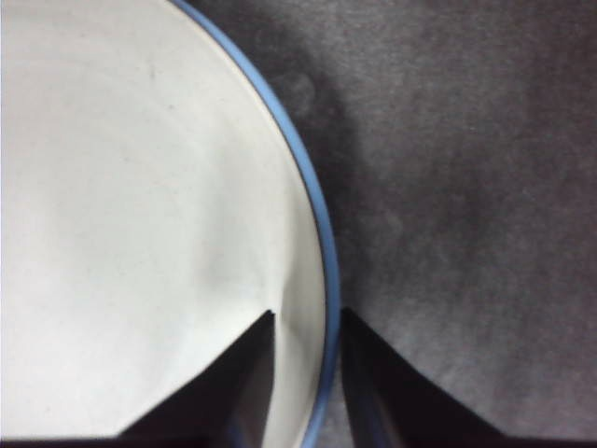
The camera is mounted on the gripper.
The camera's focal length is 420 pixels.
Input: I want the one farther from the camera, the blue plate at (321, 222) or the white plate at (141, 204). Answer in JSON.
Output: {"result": "white plate"}
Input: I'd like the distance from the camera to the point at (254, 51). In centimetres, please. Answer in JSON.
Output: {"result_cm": 14}
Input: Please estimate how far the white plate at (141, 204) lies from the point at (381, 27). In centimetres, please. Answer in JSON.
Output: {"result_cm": 9}
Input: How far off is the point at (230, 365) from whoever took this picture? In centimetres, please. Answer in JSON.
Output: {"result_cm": 9}
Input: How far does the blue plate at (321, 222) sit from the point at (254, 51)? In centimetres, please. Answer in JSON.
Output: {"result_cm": 7}
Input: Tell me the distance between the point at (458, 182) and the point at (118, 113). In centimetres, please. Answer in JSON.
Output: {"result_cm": 11}
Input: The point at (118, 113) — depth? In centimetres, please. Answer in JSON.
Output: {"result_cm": 13}
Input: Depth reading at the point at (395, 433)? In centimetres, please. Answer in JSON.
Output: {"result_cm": 7}
